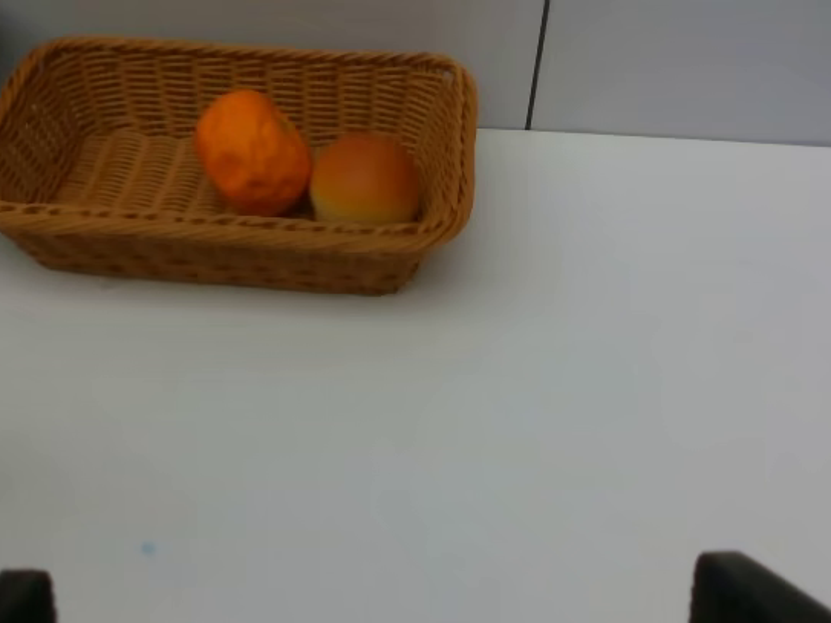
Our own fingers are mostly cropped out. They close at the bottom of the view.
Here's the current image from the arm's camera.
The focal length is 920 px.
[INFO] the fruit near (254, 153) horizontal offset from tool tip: 2 inches left
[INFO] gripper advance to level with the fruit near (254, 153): 16 inches
